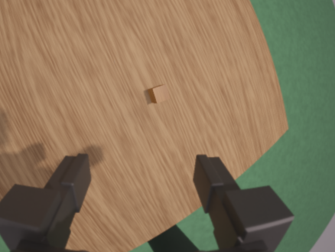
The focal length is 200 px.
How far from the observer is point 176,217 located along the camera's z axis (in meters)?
0.291

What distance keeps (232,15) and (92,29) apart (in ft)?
0.750

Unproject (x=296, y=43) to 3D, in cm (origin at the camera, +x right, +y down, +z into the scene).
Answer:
(142.3, -84.2, 176.7)

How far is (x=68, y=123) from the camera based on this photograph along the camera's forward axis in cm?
21.1

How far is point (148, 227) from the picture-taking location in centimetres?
27.3

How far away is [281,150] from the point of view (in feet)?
5.822

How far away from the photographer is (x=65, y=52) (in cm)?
19.8

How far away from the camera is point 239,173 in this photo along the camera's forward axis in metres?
0.337

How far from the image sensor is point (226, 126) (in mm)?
309

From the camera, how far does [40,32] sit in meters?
0.181

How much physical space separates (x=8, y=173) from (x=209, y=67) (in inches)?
12.02

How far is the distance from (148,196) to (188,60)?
19.3 cm

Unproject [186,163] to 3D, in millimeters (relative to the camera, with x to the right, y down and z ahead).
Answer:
(28, 52, 285)

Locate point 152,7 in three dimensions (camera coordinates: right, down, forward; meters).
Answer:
(-0.017, -0.156, 0.235)

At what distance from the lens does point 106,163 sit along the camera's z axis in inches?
9.29

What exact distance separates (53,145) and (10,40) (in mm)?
136
